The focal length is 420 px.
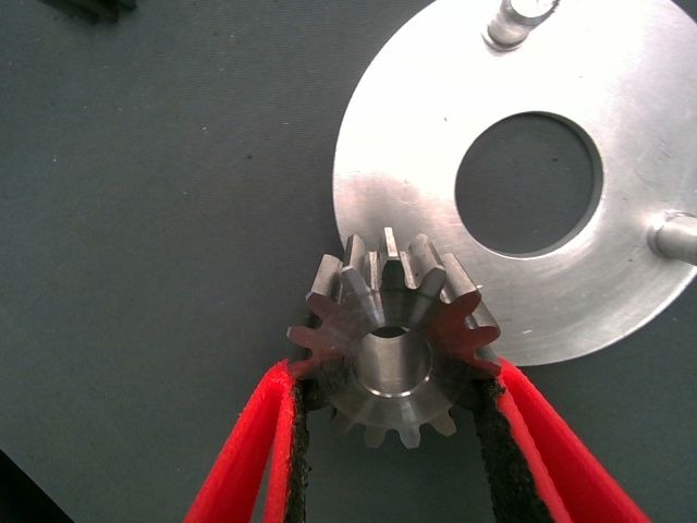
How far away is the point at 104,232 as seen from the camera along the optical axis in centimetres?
16.6

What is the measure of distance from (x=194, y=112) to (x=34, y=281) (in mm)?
101

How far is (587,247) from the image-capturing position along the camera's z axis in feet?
0.48

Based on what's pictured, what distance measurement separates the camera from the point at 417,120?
140 mm

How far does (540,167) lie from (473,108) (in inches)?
1.28

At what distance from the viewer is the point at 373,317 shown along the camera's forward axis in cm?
7.9

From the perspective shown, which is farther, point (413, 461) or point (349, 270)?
point (413, 461)

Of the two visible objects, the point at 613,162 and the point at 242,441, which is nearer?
the point at 242,441

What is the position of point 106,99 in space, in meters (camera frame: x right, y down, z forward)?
(-0.091, -0.063, 0.154)

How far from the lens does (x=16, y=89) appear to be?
0.512 feet

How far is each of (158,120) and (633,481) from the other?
238 millimetres

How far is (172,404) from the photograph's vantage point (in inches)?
7.20

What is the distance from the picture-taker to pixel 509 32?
0.12 metres

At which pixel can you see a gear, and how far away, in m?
(393, 350), 0.093 m

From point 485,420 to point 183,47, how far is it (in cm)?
15.3

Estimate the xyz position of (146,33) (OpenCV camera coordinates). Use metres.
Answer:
(-0.073, -0.084, 0.147)

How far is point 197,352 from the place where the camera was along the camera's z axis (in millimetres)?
175
